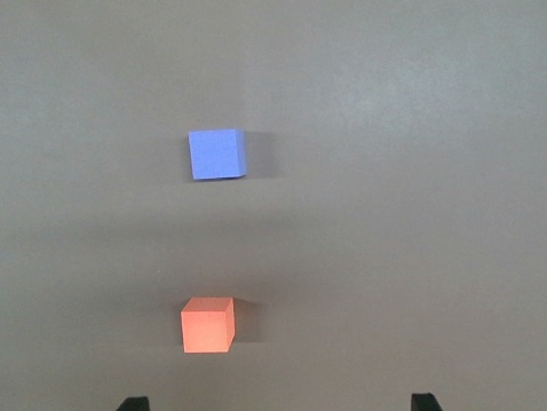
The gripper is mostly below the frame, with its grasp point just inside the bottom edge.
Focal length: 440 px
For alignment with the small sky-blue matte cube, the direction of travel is left.
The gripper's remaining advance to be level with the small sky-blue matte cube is 16.2 inches.
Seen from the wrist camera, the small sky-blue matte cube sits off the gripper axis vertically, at 5.0 inches up.
